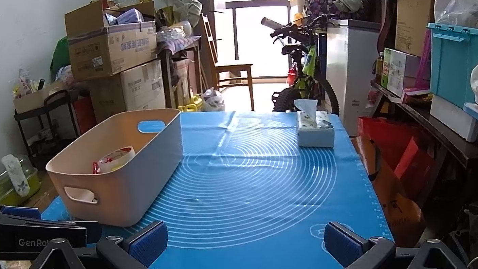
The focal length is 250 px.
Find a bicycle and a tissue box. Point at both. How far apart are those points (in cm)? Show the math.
Bicycle: at (310, 84), depth ≈ 121.6 cm
Tissue box: at (312, 135), depth ≈ 59.5 cm
Offset in the image plane ≈ 37.5 cm
Depth offset = 121.6 − 59.5 = 62.1 cm
Distance = √(offset in the image plane² + depth offset²) = √(37.5² + 62.1²) = 72.5 cm
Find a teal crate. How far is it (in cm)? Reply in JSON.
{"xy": [453, 53], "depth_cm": 56.3}
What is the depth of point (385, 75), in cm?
111.4
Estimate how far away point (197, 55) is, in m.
2.02
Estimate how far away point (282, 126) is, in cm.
73.7
